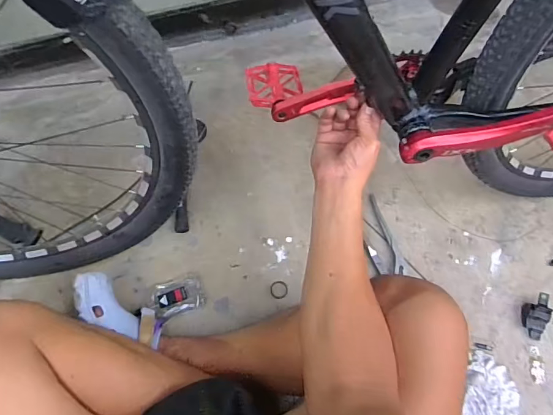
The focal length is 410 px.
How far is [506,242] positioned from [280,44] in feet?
2.280

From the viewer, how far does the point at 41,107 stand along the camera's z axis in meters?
0.973

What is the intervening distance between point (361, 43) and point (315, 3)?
82mm

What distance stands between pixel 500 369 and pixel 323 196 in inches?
19.15

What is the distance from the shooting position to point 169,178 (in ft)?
1.948

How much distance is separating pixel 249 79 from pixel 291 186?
0.263 meters

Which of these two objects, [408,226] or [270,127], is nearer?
[408,226]

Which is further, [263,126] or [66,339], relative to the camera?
[263,126]

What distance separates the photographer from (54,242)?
0.751m

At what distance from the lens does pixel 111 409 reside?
519 mm

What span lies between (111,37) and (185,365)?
481 mm

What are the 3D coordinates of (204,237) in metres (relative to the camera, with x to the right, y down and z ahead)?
(-0.146, 0.060, 0.827)

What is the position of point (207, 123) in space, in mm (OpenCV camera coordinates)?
(-157, -192, 943)

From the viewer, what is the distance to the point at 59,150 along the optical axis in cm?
90.3

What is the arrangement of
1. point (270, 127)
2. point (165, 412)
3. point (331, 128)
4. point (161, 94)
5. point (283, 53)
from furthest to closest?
1. point (283, 53)
2. point (270, 127)
3. point (331, 128)
4. point (165, 412)
5. point (161, 94)

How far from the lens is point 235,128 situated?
93.5cm

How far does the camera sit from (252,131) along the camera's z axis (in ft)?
3.046

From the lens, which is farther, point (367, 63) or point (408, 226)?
point (408, 226)

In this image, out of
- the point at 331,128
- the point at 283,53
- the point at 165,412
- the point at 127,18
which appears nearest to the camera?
the point at 127,18

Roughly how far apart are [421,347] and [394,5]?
96.5cm

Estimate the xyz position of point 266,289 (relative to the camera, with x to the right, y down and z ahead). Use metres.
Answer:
(-0.020, 0.158, 0.782)

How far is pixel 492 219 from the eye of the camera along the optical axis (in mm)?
840

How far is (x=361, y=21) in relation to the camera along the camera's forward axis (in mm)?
421
